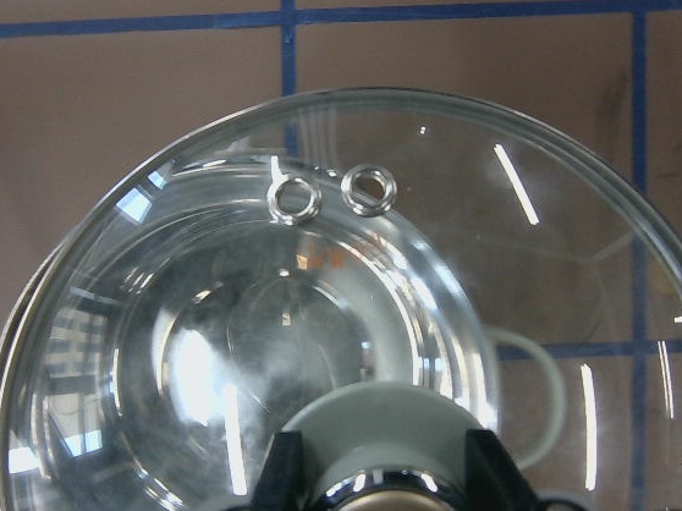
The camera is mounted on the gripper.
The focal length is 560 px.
I need to know: is the spot at pixel [661, 225] nearer the camera than the spot at pixel [254, 272] is? Return a boolean. Answer: True
Please identify which of the spot at pixel [155, 117] and the spot at pixel [5, 421] is nearest the camera. Answer: The spot at pixel [5, 421].
I'd like to know the distance between the spot at pixel [155, 117] and the spot at pixel [94, 415]. Roughly is fine. Answer: ~22 centimetres.
Say the depth of the spot at pixel [262, 196]. Roughly is fine. Answer: ~23 centimetres.
